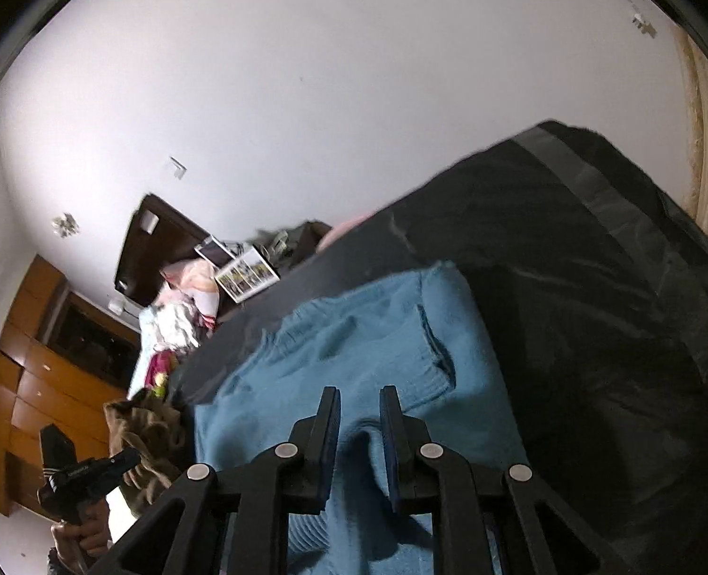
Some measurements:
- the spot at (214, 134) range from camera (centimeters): 81.6
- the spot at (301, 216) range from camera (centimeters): 109.4
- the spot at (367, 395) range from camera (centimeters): 22.2
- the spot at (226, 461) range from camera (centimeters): 27.8
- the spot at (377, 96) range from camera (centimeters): 66.4
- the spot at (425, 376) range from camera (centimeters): 19.3
